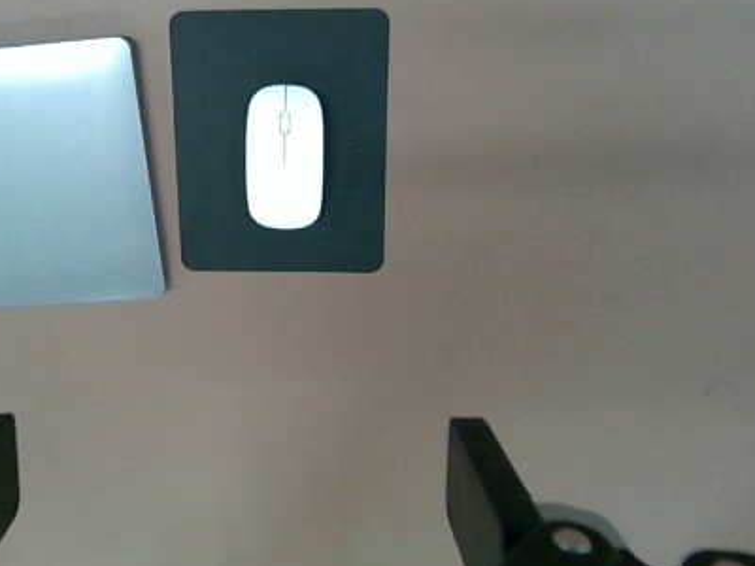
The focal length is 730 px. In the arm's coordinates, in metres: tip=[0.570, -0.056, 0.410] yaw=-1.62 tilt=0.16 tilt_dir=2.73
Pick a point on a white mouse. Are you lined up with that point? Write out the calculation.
White mouse: pixel (285, 131)
Going straight down, the gripper lands at: (292, 139)
Error right in the picture ≈ -0.005 m
Error up in the picture ≈ 0.006 m
Picture right, in the arm's axes = (cos(yaw), sin(yaw)) = (cos(-1.62), sin(-1.62)) = (-0.049, -0.999)
Picture up, in the arm's axes = (-sin(yaw), cos(yaw)) = (0.999, -0.049)
Move = error right × picture right + error up × picture up = -0.005 × (-0.049, -0.999) + 0.006 × (0.999, -0.049) = (0.006, 0.005) m
Goal = tip + move = (0.570, -0.056) + (0.006, 0.005) = (0.576, -0.051) m
Distance to move = √(0.006² + 0.005²) = 0.008 m
Lined up (within 0.02 m)? 0.008 < 0.02, so yes
